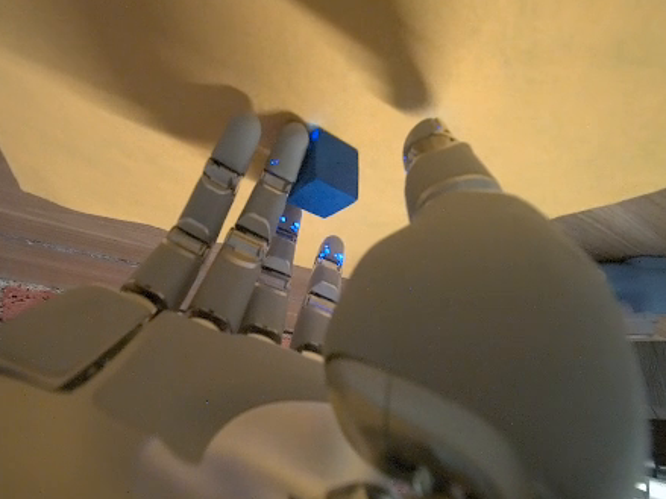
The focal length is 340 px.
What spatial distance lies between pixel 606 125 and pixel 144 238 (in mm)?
317

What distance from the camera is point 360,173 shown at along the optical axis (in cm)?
18.9

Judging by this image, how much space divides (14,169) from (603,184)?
13.31 inches

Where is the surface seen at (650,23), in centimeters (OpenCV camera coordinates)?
(9.3, -6.2, 11.6)

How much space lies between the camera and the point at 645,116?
5.92 inches

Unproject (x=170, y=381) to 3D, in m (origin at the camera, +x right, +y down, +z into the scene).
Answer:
(-0.030, 0.022, 0.057)

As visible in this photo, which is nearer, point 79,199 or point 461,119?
point 461,119

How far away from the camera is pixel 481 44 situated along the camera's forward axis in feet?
0.393

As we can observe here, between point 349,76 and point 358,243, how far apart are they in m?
0.160

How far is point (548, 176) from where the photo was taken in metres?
0.189

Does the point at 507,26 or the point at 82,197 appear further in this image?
the point at 82,197

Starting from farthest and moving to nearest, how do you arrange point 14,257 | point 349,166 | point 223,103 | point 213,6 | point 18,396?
point 14,257
point 349,166
point 223,103
point 213,6
point 18,396

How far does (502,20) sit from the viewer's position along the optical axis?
0.113m

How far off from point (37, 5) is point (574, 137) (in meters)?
0.212

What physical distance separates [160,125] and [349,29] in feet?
0.321

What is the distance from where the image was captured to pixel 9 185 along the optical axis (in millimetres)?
209

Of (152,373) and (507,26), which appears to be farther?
(507,26)

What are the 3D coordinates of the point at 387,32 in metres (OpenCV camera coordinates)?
(0.017, -0.065, 0.115)

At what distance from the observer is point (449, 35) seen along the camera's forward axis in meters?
0.117

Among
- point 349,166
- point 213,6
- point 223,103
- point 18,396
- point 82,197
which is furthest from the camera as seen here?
point 82,197

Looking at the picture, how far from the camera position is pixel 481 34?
0.382 feet

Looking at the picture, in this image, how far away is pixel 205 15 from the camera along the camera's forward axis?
10.7 centimetres

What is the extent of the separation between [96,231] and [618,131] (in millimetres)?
352
